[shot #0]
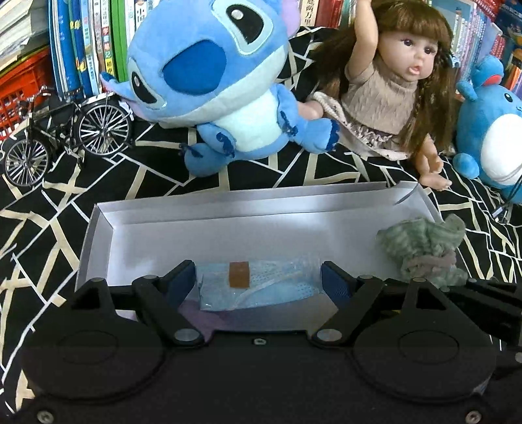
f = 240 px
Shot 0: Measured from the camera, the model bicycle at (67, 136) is 21.0 centimeters away.
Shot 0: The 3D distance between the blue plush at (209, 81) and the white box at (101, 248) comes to 14.8 centimeters.
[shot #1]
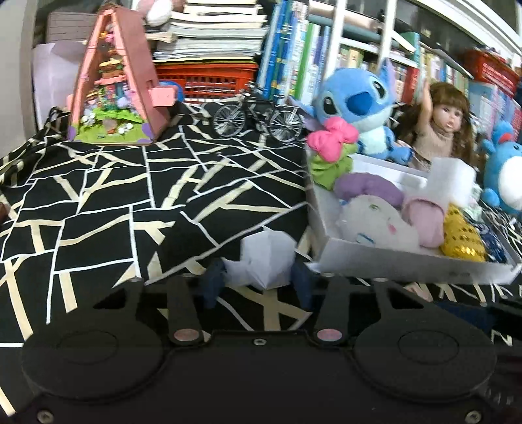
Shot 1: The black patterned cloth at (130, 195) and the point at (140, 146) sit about 15.9 centimeters from each other.
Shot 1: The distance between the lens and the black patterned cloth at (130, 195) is 23.4 centimeters.
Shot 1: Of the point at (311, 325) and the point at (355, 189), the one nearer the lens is the point at (311, 325).
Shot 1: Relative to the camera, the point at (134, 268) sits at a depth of 15.7 centimeters.
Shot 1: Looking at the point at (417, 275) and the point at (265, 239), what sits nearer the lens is the point at (265, 239).
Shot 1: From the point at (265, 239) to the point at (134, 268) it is 9.9 centimeters.
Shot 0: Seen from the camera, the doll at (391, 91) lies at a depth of 23.0 centimeters.
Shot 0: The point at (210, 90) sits 16.5 centimeters from the camera.
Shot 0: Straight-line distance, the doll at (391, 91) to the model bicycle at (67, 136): 38.3 centimeters.
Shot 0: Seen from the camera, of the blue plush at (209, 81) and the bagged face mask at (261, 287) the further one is the blue plush.
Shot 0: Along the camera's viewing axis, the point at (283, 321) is 15.3 centimeters out.
